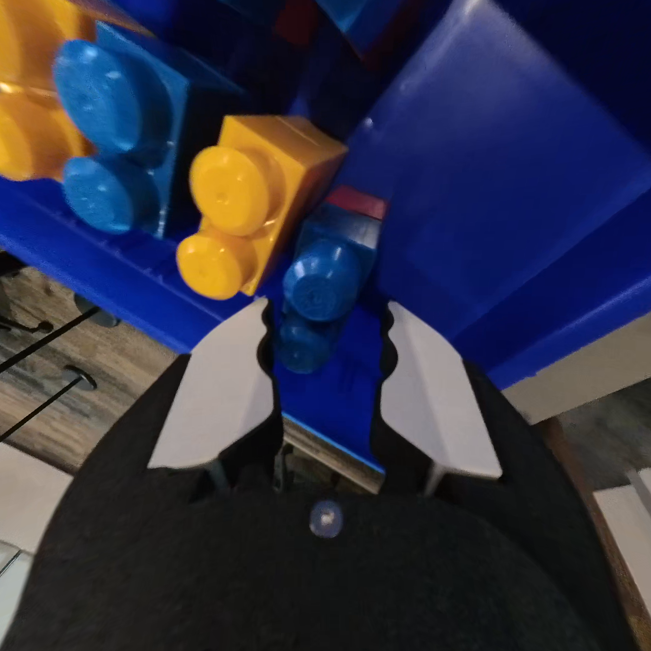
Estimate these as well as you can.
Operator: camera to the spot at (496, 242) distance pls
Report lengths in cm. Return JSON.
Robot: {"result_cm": 16.4}
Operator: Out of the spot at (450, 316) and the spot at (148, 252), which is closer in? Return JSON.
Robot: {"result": "spot at (148, 252)"}
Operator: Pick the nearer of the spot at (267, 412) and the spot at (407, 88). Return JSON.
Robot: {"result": "spot at (267, 412)"}
